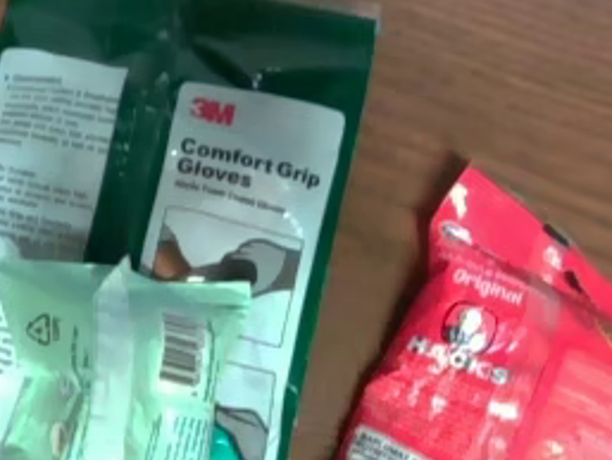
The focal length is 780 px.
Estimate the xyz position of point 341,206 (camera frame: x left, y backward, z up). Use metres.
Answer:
(-0.012, -0.309, 0.009)

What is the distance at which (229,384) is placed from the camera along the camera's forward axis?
0.257 m

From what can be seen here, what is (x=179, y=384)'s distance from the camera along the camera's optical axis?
0.756 feet

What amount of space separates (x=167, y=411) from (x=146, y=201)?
2.94 inches

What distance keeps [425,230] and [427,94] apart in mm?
57

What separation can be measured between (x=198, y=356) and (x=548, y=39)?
21.6 cm

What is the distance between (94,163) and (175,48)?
52 millimetres

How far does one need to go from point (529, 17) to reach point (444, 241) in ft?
0.396

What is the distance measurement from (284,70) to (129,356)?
12.2 centimetres

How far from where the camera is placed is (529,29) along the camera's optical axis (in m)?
0.353

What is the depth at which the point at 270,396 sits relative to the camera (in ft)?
0.864

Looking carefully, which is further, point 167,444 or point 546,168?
point 546,168

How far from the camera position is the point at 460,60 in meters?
0.340

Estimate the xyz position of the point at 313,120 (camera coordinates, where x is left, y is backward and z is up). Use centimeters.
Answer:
(-0.1, -28.2, 3.9)

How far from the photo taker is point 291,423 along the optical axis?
26.5cm

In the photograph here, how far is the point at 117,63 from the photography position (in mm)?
275

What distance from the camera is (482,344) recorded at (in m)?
0.278

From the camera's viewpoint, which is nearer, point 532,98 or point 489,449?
point 489,449

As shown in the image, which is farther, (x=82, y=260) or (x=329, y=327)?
(x=329, y=327)

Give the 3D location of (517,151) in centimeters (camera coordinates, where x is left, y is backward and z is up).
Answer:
(-8.5, -33.8, 3.2)

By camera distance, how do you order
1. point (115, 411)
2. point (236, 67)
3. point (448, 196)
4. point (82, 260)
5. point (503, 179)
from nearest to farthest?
point (115, 411) < point (82, 260) < point (236, 67) < point (448, 196) < point (503, 179)

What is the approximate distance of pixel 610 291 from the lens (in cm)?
32.0

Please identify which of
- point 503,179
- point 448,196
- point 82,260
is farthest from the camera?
point 503,179
